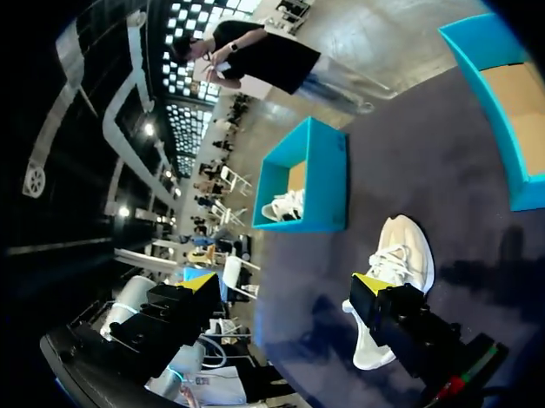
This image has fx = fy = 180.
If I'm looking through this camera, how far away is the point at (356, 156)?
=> 0.46 m
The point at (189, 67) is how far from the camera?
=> 4.33 m
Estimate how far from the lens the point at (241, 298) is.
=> 3.33 m
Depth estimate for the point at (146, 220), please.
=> 5.80 m
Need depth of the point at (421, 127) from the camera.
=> 0.27 m
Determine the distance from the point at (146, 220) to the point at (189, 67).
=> 5.66 m
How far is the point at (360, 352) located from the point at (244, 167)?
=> 5.31 m
